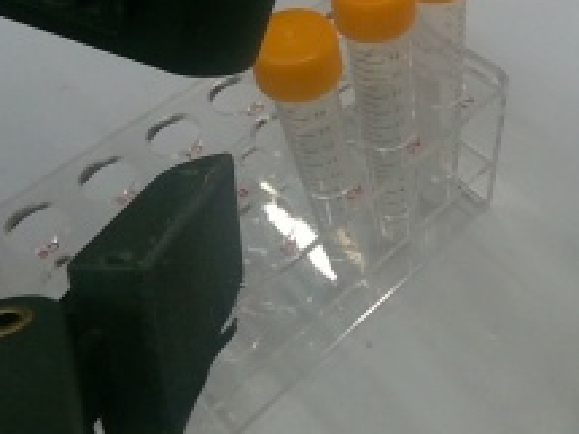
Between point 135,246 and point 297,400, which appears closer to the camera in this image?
point 135,246

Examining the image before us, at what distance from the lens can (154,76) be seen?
0.323 meters

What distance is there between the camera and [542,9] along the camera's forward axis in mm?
295

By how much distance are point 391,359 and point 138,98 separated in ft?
0.622

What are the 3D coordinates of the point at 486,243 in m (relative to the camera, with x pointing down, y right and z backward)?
(0.011, 0.079, -0.227)

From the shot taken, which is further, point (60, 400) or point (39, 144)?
point (39, 144)

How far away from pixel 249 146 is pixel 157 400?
0.120 m

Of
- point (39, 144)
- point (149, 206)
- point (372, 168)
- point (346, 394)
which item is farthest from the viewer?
point (39, 144)

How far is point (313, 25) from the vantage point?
5.23 inches

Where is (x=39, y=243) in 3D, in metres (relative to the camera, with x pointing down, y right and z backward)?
(0.008, -0.071, -0.184)

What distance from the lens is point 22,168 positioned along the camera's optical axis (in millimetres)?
301

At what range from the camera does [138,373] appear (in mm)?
77

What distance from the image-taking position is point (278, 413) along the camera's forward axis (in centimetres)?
20.9

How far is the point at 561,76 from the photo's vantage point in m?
0.267

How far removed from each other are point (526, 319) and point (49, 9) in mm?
183

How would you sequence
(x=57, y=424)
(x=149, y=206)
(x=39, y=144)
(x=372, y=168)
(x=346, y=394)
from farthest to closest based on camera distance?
(x=39, y=144)
(x=346, y=394)
(x=372, y=168)
(x=149, y=206)
(x=57, y=424)

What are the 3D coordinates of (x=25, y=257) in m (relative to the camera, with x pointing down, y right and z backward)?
(0.011, -0.073, -0.182)

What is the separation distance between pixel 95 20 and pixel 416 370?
0.531 feet

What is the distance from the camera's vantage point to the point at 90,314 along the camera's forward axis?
7.5cm

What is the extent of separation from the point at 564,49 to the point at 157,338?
0.272 metres

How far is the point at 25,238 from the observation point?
18.6 centimetres

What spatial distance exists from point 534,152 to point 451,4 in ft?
0.396

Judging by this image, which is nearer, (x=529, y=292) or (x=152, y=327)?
(x=152, y=327)
